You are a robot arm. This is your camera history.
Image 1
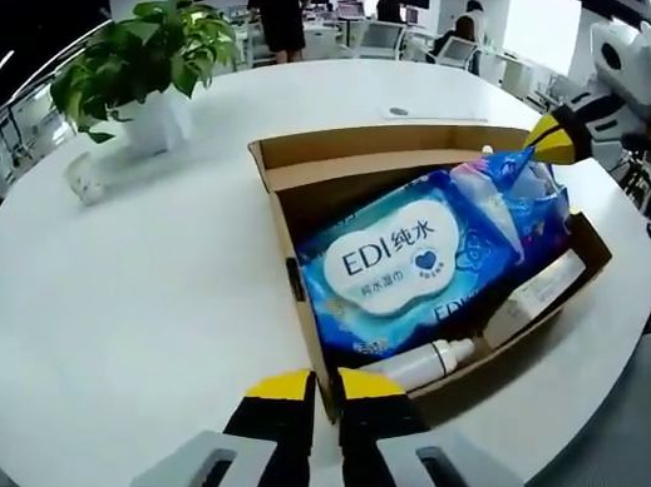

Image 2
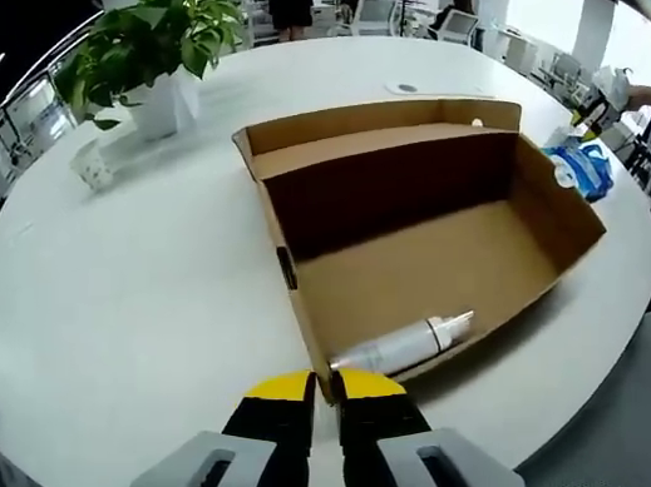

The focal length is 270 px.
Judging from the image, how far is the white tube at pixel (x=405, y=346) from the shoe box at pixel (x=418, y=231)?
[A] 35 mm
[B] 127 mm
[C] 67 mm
B
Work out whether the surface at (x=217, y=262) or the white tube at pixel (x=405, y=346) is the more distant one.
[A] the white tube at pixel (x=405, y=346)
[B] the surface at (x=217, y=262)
B
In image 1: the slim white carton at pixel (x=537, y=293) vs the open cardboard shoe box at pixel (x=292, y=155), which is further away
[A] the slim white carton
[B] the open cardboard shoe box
B
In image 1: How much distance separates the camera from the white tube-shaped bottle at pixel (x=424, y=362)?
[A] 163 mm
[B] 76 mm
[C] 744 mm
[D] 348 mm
A
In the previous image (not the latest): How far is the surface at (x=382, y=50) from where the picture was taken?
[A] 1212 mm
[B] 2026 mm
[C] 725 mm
B
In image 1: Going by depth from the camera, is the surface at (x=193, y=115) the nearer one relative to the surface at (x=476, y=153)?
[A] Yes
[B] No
B
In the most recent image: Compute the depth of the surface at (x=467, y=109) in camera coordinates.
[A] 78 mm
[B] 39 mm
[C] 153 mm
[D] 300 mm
D
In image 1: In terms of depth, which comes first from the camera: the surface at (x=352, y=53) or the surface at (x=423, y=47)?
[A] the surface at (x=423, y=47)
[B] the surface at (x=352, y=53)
B
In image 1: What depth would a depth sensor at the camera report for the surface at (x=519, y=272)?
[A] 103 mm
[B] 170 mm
B
